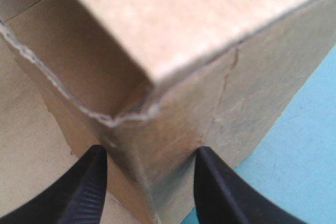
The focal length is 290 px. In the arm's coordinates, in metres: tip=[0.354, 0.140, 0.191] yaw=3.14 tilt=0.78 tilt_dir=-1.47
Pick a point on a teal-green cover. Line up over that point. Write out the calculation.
Teal-green cover: at (295, 157)
Where the gripper would land: (150, 166)
Gap right in the picture ~ 0.106 m
Gap up in the picture ~ 0.026 m
Picture right, in the arm's axes = (cos(yaw), sin(yaw)) = (cos(3.14), sin(3.14)) = (-1.000, 0.002)
Picture up, in the arm's axes = (-sin(yaw), cos(yaw)) = (-0.002, -1.000)
Move = gap right * picture right + gap up * picture up = 0.106 * (-1.000, 0.002) + 0.026 * (-0.002, -1.000) = (-0.106, -0.026) m
Target = tip + move = (0.354, 0.140) + (-0.106, -0.026) = (0.248, 0.114) m
Distance to move = sqrt((-0.106)**2 + (-0.026)**2) = 0.109 m
Lined up before moving (within 0.02 m)? 0.109 >= 0.02, so no
